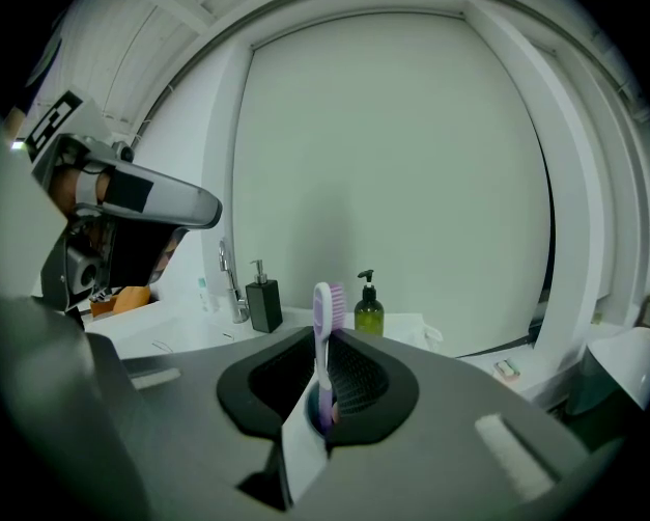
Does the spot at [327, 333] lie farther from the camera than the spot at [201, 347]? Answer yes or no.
No.

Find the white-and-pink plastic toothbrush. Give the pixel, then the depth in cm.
[325, 348], 10.1 cm

